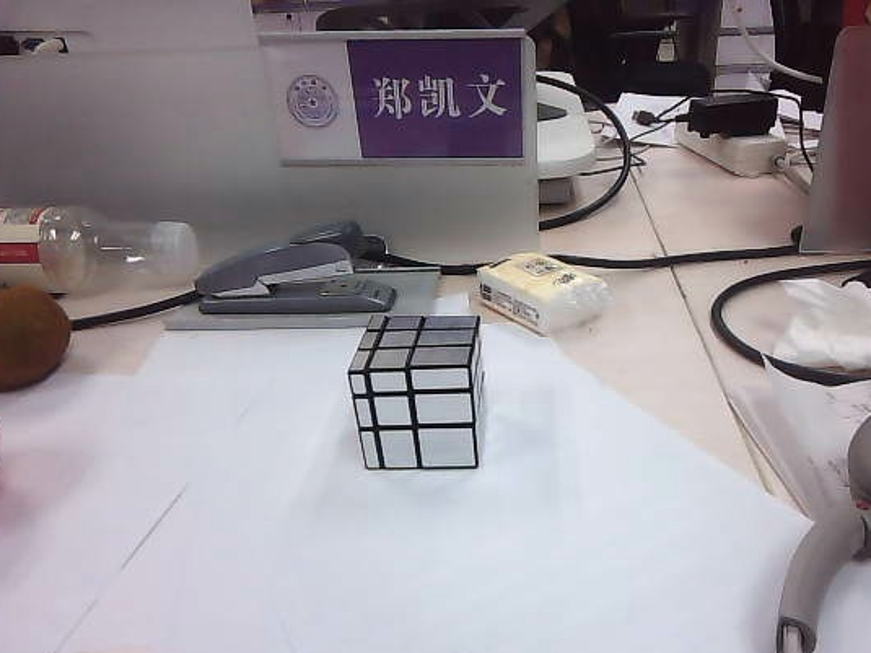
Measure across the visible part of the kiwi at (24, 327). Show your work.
Physical size ≈ 5.9 cm
Endpoints: (24, 287), (24, 385)
Apparent size = 385 - 287 = 98 px
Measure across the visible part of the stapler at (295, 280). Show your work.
Physical size ≈ 5.2 cm
Endpoints: (294, 237), (297, 313)
Apparent size = sqrt((297 - 294)^2 + (313 - 237)^2) = 76 px
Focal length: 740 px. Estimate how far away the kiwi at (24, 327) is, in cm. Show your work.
Distance from the camera = focal length * physical size / apparent size = 740 * 5.9 / 98 = 44.6 cm
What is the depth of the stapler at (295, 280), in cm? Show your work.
Distance from the camera = focal length * physical size / apparent size = 740 * 5.2 / 76 = 50.6 cm
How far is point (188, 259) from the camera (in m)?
0.561
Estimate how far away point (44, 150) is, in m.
0.562
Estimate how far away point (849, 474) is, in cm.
31.2
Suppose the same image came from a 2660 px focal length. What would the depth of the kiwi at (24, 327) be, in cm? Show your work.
Distance from the camera = focal length * physical size / apparent size = 2660 * 5.9 / 98 = 160.1 cm
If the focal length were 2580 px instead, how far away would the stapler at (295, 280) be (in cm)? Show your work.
Distance from the camera = focal length * physical size / apparent size = 2580 * 5.2 / 76 = 176.5 cm
